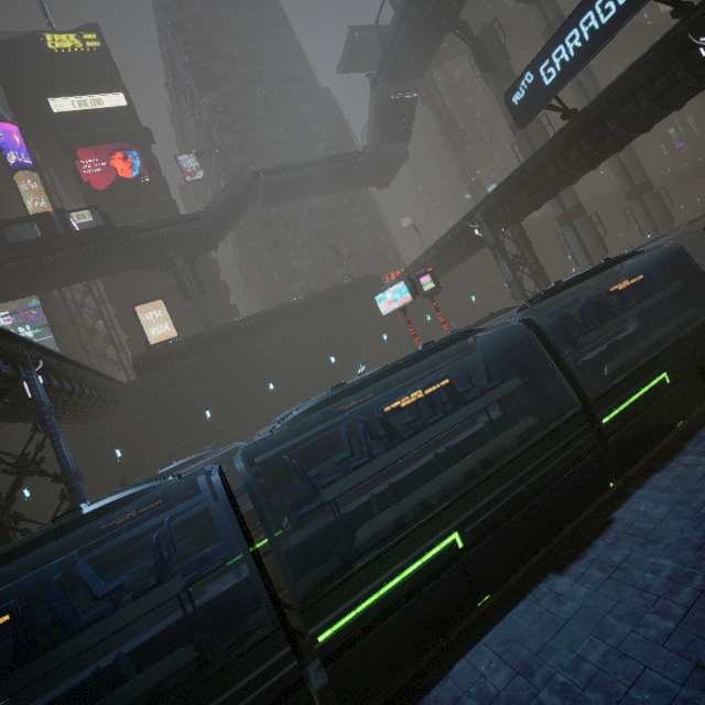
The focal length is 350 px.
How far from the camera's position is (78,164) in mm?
37625

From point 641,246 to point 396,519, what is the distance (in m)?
27.4

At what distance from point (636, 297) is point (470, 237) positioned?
640 inches

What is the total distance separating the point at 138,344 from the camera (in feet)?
123

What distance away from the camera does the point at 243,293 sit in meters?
64.1

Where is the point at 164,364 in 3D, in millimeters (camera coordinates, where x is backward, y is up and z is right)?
(-28797, -945, -15343)

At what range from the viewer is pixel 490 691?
18.2ft

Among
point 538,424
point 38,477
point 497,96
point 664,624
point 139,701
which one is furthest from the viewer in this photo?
point 497,96

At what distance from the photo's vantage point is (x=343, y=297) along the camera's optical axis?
35031 mm

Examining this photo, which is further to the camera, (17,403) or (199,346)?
(199,346)

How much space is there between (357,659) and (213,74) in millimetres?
60219

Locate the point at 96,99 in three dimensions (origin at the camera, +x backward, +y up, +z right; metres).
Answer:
(-40.72, 29.20, -29.58)

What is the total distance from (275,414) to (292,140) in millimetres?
40171

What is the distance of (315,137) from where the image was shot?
49.0 m

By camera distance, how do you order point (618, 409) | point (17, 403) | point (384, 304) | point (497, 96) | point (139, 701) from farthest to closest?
point (497, 96)
point (384, 304)
point (17, 403)
point (618, 409)
point (139, 701)

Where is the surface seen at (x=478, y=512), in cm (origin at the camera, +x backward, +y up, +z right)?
(-749, -340, 268)

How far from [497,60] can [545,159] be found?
17.4m

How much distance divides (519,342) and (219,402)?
25.3 m

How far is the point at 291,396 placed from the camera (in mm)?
30953

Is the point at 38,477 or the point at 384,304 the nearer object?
the point at 384,304

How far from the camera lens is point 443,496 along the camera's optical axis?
30.6ft

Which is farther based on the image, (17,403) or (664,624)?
(17,403)

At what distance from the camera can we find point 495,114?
2454 inches
